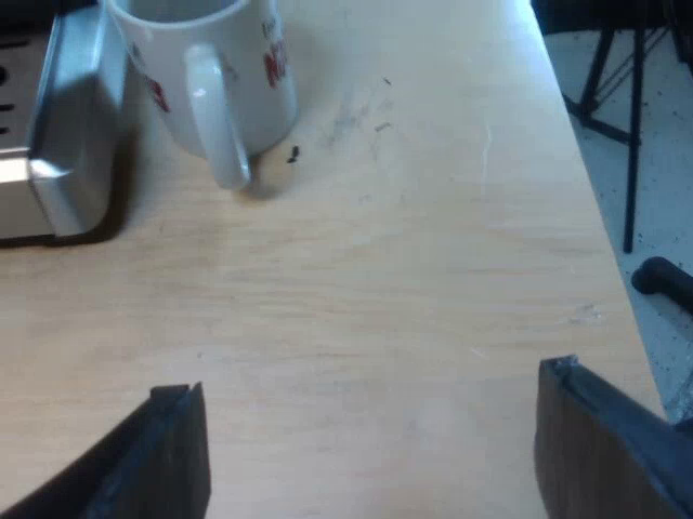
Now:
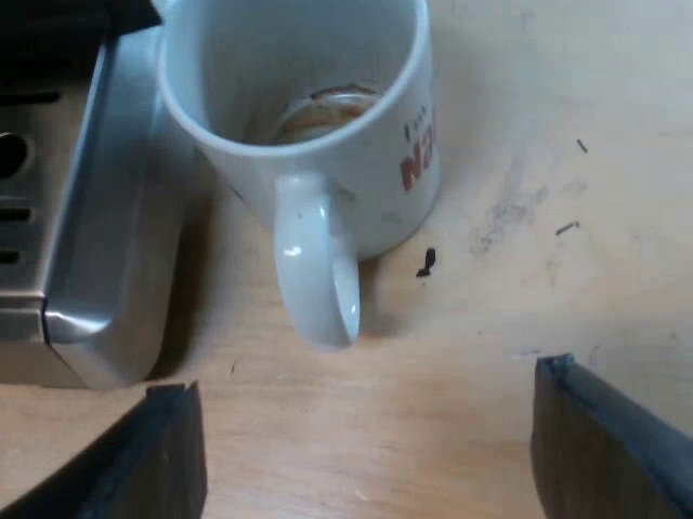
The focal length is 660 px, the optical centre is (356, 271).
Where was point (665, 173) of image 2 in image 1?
[439, 93]
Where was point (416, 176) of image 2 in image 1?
[276, 78]
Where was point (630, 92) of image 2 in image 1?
[415, 51]
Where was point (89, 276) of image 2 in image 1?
[58, 142]
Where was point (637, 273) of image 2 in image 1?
[427, 147]
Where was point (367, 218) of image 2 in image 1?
[249, 105]
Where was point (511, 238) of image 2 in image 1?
[348, 136]
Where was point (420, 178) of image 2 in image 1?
[280, 82]
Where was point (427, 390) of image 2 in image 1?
[299, 226]
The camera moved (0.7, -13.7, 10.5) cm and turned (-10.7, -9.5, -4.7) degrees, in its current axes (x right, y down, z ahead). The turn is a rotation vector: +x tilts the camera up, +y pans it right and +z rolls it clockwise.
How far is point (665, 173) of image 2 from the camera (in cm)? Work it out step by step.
In image 1: (439, 93)
Lens distortion: small
With the camera's turn undone = (439, 93) rotated by (10.7, 9.5, 4.7) degrees = (586, -45)
Shift in y = -45 − 173 = -218 px
Pixels from centre = -45 − 271 = -316 px
Depth = (focal length × move down − pixels from centre × move ahead) / shift = (660 × (-13.7) − (-316) × 10.5) / (-218) = (-9042 − (-3318)) / (-218) = -5724 / (-218) = 26.3 cm
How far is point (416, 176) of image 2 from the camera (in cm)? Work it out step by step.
In image 1: (276, 78)
Lens distortion: small
With the camera's turn undone = (276, 78) rotated by (10.7, 9.5, 4.7) degrees = (407, -66)
Shift in y = -66 − 176 = -242 px
Pixels from centre = -66 − 271 = -337 px
Depth = (focal length × move down − pixels from centre × move ahead) / shift = (660 × (-13.7) − (-337) × 10.5) / (-242) = (-9042 − (-3538.5)) / (-242) = -5503.5 / (-242) = 22.7 cm
